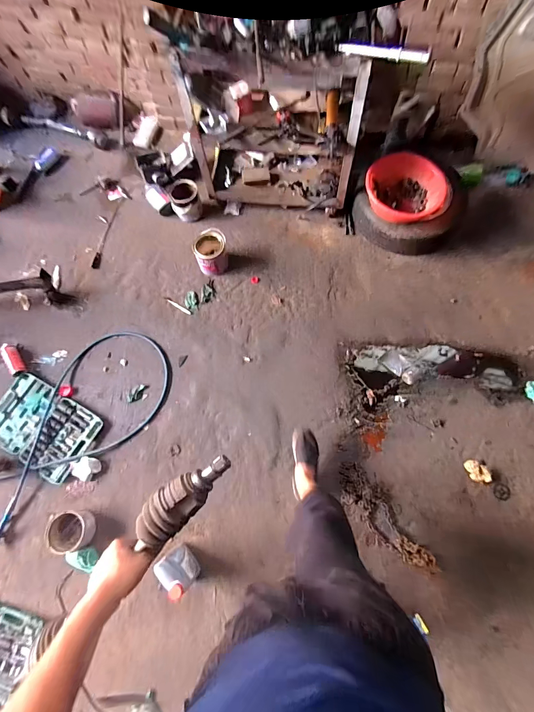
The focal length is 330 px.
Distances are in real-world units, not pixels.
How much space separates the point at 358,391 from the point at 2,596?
1644mm

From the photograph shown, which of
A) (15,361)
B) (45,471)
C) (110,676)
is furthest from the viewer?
(15,361)

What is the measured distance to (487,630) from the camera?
1.169 meters

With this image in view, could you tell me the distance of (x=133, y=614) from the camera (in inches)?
49.02

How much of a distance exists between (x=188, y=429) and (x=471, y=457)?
1237 mm

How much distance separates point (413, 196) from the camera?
158.0 centimetres

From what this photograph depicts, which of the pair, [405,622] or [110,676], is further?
[110,676]

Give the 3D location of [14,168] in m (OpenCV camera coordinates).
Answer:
(-1.518, -1.123, 1.957)

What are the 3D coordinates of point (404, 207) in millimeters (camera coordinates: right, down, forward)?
(678, -732, 1604)

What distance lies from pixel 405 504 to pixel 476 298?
1.023m

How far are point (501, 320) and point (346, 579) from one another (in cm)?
142.5

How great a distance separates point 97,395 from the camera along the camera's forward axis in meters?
1.551

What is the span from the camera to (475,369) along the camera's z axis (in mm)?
1497

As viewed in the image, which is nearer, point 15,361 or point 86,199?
point 15,361

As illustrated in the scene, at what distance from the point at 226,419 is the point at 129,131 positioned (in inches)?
73.89

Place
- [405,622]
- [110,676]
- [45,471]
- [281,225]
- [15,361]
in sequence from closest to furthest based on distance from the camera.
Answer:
[405,622], [110,676], [45,471], [15,361], [281,225]

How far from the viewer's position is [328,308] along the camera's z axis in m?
1.646

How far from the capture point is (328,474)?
4.527ft

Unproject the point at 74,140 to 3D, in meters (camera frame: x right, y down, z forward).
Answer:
(-1.296, -1.450, 2.192)

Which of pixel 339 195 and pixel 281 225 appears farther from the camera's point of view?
pixel 281 225

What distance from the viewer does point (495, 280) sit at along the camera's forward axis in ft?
5.284

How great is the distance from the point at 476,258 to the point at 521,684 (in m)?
1.727

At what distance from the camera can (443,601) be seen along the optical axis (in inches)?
47.52
